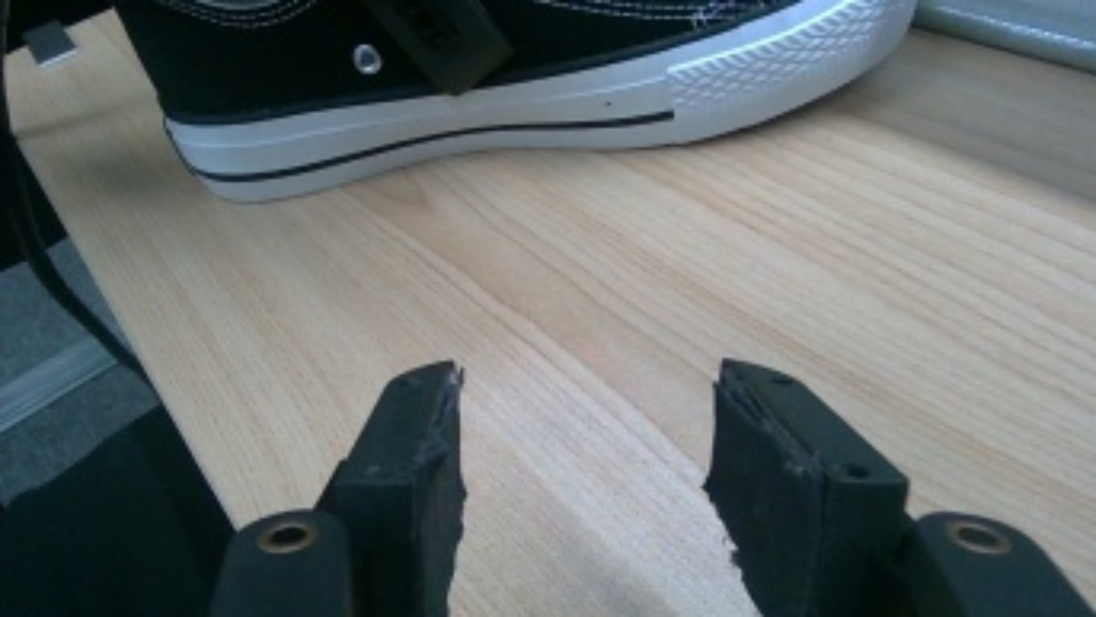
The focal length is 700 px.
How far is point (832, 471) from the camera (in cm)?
7.3
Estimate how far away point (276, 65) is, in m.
0.220
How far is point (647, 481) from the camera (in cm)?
15.8
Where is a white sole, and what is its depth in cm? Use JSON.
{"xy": [688, 94], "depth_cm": 21.3}
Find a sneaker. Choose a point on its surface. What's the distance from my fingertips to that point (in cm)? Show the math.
Where the fingertips would meet: pixel (583, 430), depth ≈ 11.2 cm
Sneaker: pixel (324, 87), depth ≈ 22.5 cm
Ahead = object depth - fingertip depth = 22.5 - 11.2 = 11.3 cm
Right of the fingertips ≈ -7.5 cm
Down from the fingertips ≈ -10.3 cm
Total distance = √(ahead² + right² + down²) = √(11.3² + (-7.5)² + (-10.3)²) = 17.0 cm
